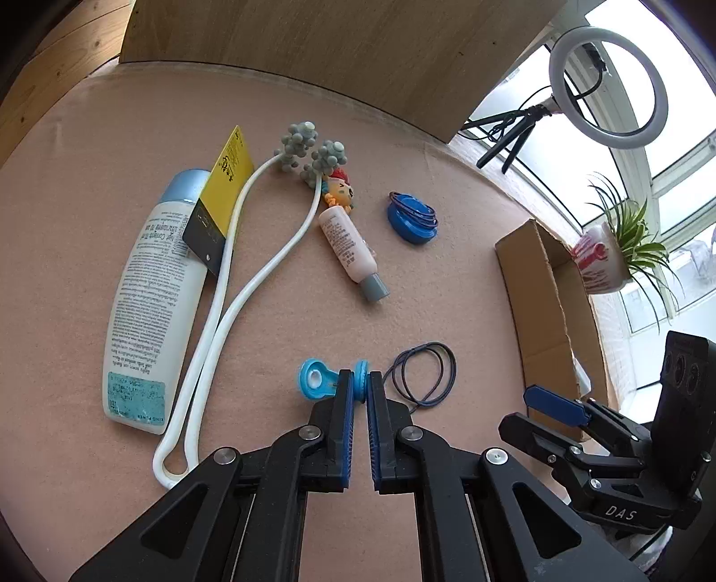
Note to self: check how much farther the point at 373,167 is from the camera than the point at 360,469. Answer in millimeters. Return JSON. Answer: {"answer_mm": 112}
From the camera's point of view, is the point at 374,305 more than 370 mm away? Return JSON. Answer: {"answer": false}
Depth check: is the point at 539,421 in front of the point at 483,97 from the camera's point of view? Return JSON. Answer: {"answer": true}
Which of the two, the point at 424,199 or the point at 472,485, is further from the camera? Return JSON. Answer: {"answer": "point at 424,199"}
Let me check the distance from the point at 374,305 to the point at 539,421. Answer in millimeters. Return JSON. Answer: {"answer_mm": 213}
